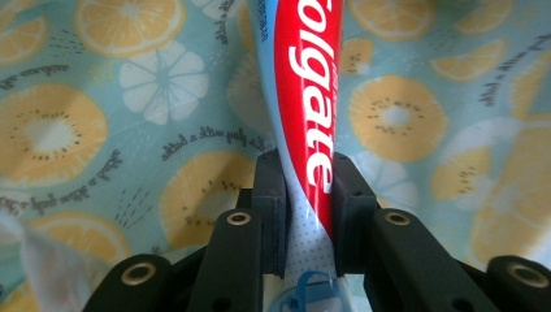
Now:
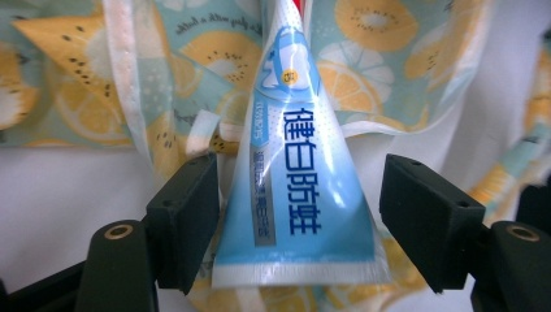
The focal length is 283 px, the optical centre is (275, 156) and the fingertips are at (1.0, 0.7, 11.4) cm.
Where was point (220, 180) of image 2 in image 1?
out of view
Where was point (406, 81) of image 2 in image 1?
[433, 203]
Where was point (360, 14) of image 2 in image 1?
[379, 110]
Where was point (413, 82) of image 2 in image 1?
[443, 207]
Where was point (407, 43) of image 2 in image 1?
[434, 147]
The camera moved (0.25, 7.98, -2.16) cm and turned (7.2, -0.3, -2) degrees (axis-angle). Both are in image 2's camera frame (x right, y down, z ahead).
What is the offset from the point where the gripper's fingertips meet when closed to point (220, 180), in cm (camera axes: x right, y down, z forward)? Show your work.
In image 1: out of view, so can't triangulate
Estimated depth ~ 10.6 cm
Right of the camera = (x - centre x) * depth / focal length = (220 - 275) * 10.6 / 283 = -2.1 cm
Down from the camera = (y - centre y) * depth / focal length = (180 - 156) * 10.6 / 283 = 0.9 cm
From the fingertips = (right, down, depth) - fingertips = (-2.1, 0.9, 10.6) - (1.0, 0.7, 11.4) = (-3.1, 0.2, -0.8) cm
Would closing now pinch that exact spot? maybe
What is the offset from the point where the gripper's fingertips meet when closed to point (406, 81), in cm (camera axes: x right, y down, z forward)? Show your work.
In image 1: (433, 203)
Lens distortion: small
Without the rotation = (433, 203) rotated by (-7.2, 0.3, 2) degrees = (437, 247)
Parallax in y = 247 - 81 = 166 px
Pixels from centre = 247 - 156 = 91 px
Depth = (focal length * move down - pixels from centre * move ahead) / parallax = (283 * 7.98 - 91 * (-2.16)) / 166 = (2258.34 - (-196.56)) / 166 = 2454.9 / 166 = 14.8 cm
Right of the camera = (x - centre x) * depth / focal length = (406 - 275) * 14.8 / 283 = 6.9 cm
Down from the camera = (y - centre y) * depth / focal length = (81 - 156) * 14.8 / 283 = -3.9 cm
From the fingertips = (right, down, depth) - fingertips = (6.9, -3.9, 14.8) - (1.0, 0.7, 11.4) = (5.9, -4.6, 3.4) cm
Would closing now pinch that exact spot? no
